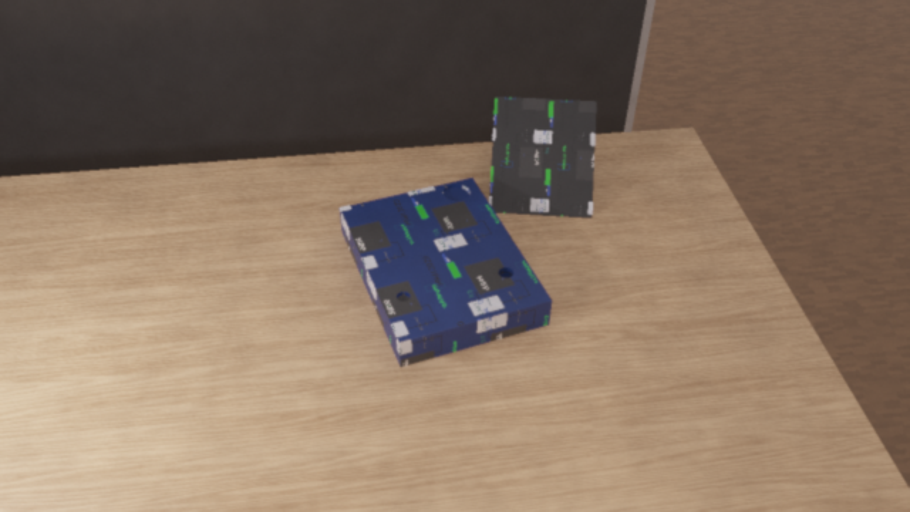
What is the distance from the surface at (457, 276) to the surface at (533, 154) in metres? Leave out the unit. 0.22
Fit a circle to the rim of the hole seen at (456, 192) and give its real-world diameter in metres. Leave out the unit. 0.03
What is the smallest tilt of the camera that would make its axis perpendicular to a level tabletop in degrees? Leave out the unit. 47
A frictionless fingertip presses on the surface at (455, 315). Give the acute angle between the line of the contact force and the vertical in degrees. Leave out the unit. 0
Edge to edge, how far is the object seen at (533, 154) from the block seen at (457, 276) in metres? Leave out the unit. 0.01
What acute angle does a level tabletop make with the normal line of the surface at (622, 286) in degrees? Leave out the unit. 90
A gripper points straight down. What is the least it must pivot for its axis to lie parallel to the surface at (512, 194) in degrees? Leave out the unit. 53
